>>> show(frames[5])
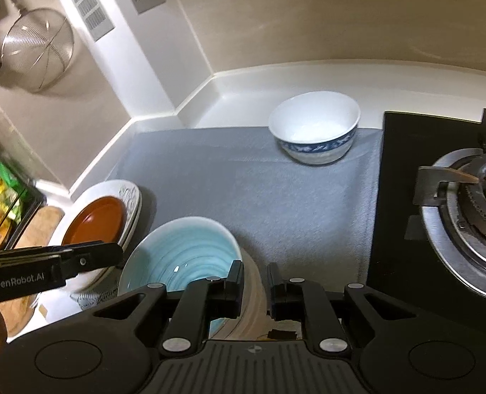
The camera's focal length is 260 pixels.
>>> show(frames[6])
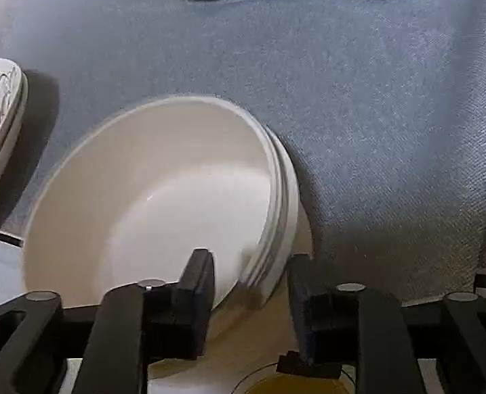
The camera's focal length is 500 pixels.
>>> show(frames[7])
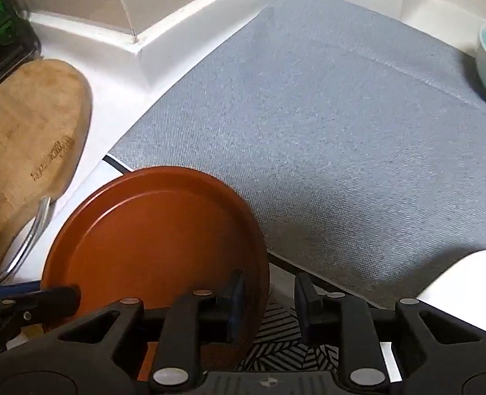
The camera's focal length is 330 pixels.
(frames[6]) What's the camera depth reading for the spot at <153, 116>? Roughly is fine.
20 cm

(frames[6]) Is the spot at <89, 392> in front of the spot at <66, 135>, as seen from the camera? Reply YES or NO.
YES

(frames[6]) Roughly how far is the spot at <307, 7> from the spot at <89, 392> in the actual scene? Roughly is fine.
28 cm

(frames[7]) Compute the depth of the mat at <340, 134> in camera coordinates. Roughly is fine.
23 cm

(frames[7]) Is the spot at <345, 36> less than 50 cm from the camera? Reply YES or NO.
YES

